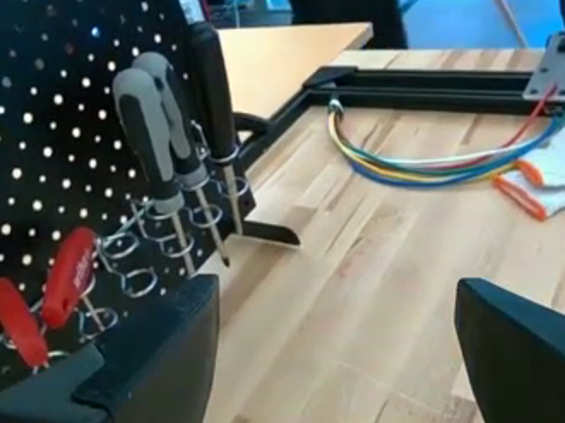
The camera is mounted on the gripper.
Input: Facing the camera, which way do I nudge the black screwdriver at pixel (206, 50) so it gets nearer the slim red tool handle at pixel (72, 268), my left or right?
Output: right
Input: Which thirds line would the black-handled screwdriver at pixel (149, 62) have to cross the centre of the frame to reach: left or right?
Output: right
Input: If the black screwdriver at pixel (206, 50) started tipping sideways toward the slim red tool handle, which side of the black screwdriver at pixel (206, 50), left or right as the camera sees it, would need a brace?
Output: left
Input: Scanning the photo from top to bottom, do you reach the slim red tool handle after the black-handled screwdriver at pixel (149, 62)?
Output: yes
